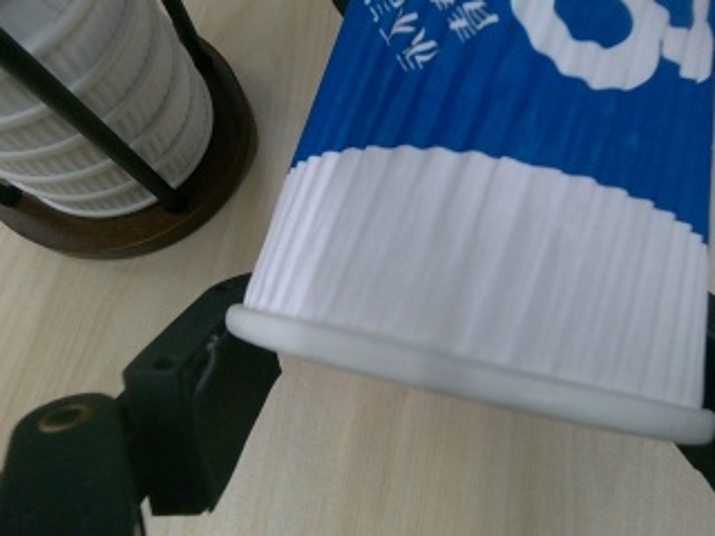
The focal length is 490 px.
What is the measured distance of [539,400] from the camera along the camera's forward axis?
0.053m

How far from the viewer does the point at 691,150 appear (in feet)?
0.192

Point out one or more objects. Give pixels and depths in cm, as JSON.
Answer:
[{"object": "cup", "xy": [488, 278], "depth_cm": 5.7}]

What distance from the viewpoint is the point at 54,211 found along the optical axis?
196 millimetres

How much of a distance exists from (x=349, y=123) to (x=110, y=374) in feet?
0.535

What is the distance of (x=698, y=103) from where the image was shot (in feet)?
0.195

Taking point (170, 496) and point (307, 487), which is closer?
point (170, 496)

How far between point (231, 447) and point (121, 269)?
0.467 feet

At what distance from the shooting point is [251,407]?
0.086 metres

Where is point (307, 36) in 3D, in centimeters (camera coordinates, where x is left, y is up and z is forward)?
(2.3, 10.9, 22.9)

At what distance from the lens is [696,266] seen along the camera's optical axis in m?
0.057

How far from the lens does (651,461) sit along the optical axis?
167mm

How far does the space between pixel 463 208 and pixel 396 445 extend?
13.6cm

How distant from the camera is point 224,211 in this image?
20.4cm

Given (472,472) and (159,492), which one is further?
(472,472)

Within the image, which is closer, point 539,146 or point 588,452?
point 539,146

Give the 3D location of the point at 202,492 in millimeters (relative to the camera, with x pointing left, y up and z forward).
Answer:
(23, -33, 73)
